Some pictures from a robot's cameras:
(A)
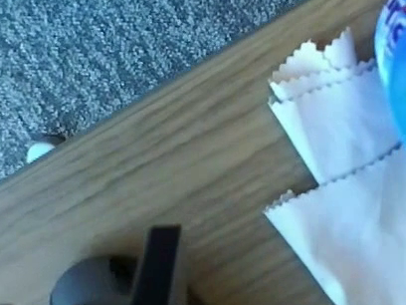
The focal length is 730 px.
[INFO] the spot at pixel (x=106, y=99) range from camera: 43 inches
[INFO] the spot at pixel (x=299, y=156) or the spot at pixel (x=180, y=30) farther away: the spot at pixel (x=180, y=30)
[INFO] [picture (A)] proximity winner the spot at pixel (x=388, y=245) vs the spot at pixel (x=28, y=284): the spot at pixel (x=388, y=245)
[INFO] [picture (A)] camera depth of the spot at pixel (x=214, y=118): 12 inches
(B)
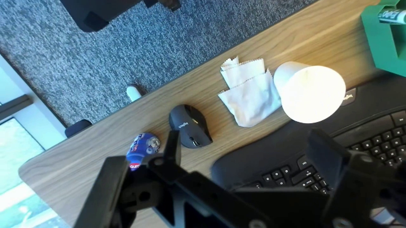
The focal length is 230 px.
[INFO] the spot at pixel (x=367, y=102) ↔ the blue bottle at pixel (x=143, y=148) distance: 16 inches
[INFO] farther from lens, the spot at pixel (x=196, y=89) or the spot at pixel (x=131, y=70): the spot at pixel (x=131, y=70)
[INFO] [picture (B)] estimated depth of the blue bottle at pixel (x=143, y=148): 17 inches
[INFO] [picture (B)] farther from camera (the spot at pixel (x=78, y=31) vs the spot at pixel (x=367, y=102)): the spot at pixel (x=78, y=31)
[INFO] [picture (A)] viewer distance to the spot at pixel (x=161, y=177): 12 inches
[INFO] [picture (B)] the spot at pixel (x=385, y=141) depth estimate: 17 inches
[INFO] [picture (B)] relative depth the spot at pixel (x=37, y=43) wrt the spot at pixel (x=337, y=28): 30 inches
